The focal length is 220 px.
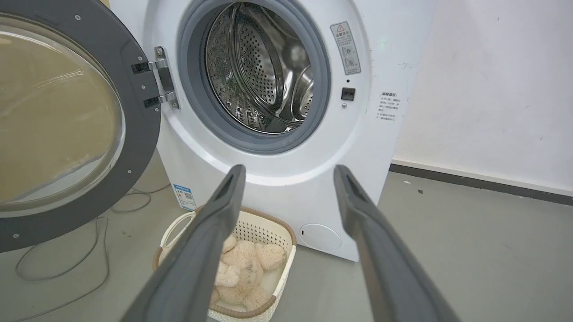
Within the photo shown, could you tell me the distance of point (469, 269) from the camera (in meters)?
0.613

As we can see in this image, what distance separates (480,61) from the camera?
0.681 m

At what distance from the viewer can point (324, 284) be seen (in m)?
0.590

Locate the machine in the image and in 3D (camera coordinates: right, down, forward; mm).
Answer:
(358, 147), at (140, -24, 420)

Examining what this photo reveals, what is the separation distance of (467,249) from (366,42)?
725mm

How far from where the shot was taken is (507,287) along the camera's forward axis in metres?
0.564

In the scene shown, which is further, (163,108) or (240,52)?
(240,52)

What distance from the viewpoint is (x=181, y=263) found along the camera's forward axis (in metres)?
0.064

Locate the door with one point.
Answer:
[143, 134]

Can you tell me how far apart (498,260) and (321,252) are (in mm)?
538

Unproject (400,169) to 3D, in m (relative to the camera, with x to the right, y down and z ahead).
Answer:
(0.511, 0.043, 0.964)

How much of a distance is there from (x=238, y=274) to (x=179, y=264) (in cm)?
47.4

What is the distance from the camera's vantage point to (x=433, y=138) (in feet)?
2.803

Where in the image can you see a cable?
(68, 271)

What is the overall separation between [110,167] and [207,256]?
17.51 inches

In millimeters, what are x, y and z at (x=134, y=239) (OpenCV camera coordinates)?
(-498, 262, 713)

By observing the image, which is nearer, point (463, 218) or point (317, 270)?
point (317, 270)

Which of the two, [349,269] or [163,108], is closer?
[163,108]

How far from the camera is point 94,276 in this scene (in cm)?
60.3

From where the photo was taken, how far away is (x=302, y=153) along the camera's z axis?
495 millimetres
